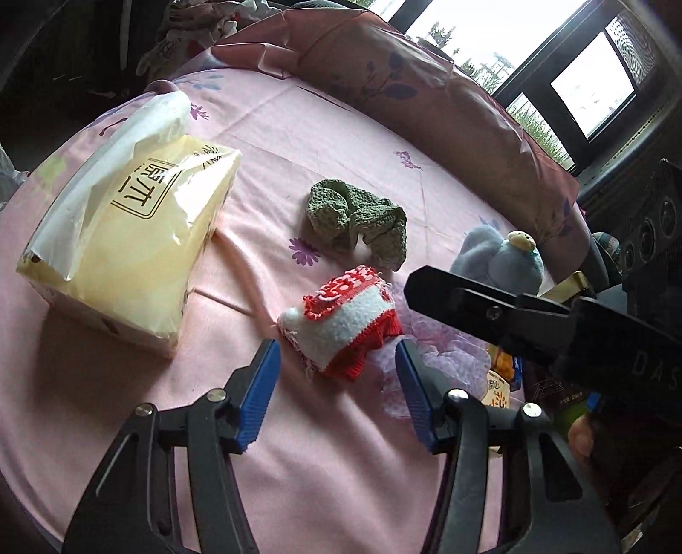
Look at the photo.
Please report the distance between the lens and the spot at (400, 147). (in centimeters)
38.3 centimeters.
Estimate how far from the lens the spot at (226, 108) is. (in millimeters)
219 millimeters.
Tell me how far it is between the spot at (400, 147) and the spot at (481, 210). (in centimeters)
19.7 centimeters.
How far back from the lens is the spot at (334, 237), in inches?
7.5 inches.
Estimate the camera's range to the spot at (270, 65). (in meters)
0.316 meters.
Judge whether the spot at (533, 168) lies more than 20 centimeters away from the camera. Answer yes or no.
Yes.
